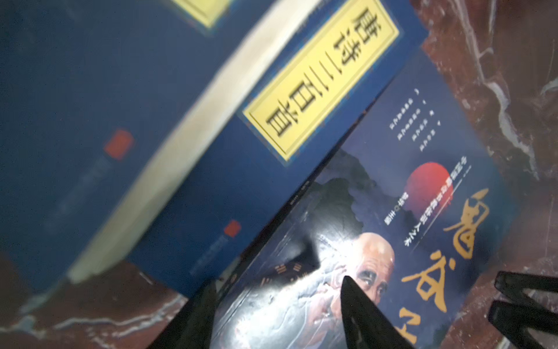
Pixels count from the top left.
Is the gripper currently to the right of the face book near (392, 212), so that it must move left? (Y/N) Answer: N
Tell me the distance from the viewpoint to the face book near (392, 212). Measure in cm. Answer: It's 11.4cm away.
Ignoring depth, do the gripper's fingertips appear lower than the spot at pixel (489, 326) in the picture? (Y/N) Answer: N.
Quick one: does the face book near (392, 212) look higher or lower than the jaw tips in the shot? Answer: The face book near (392, 212) is higher in the shot.
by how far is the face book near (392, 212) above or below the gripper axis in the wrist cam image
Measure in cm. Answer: The face book near (392, 212) is 1.8cm up.
